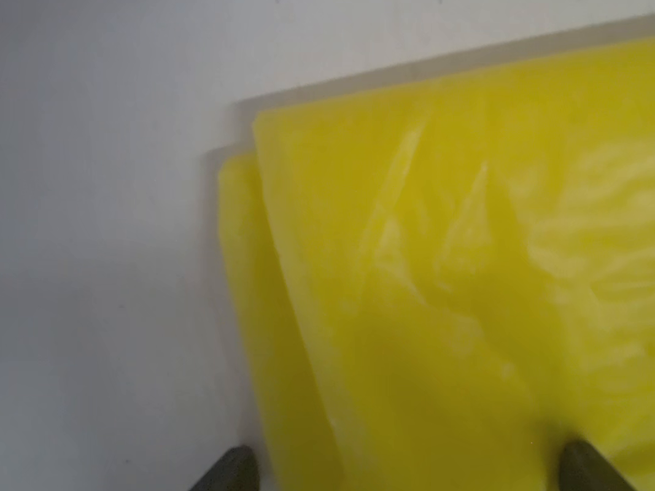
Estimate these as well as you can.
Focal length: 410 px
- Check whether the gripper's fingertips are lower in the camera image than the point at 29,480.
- No.
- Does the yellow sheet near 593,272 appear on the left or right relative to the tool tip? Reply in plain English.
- Easy: right.
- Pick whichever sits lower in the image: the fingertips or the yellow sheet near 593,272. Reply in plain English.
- The fingertips are lower in the image.
